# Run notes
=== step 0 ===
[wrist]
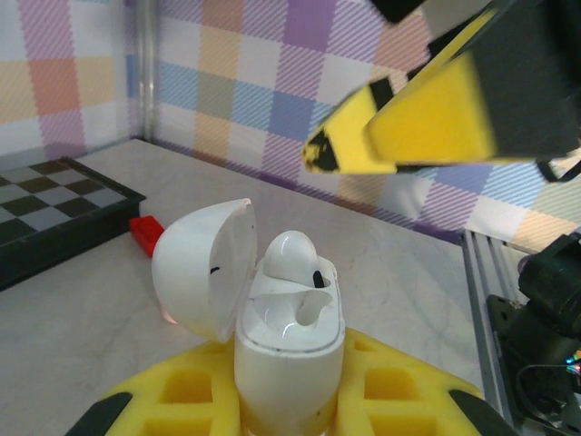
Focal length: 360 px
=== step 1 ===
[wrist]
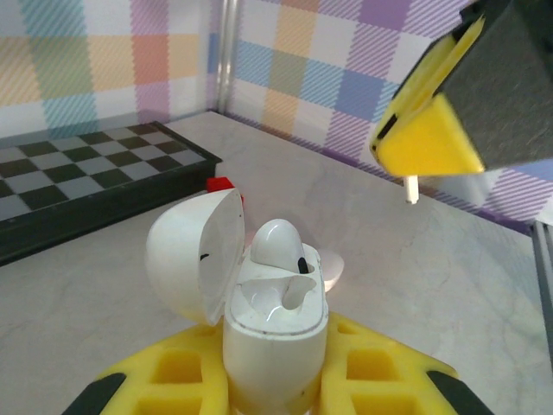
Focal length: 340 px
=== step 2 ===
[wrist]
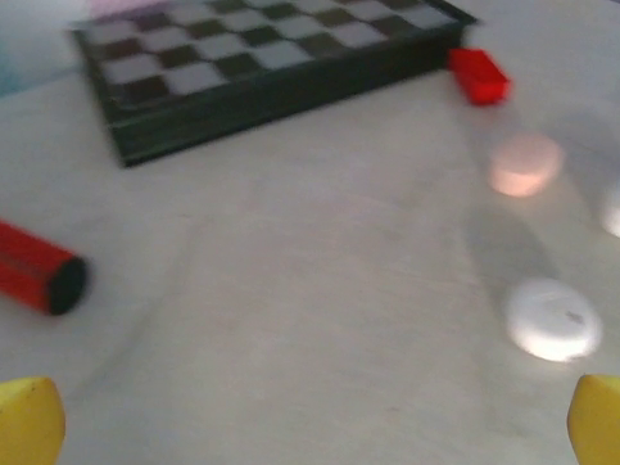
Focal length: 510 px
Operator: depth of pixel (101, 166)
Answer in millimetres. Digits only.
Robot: 402
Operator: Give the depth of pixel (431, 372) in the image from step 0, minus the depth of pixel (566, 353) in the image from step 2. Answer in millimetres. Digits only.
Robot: -204
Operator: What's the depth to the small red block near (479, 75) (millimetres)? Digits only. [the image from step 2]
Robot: 445
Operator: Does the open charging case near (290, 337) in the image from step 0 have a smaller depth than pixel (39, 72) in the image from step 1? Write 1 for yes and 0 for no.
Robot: 1
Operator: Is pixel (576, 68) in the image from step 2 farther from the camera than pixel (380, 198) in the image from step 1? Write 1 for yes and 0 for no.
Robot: 0
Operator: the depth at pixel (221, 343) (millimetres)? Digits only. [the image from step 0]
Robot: 77
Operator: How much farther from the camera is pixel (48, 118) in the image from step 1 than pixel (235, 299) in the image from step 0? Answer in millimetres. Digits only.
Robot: 456
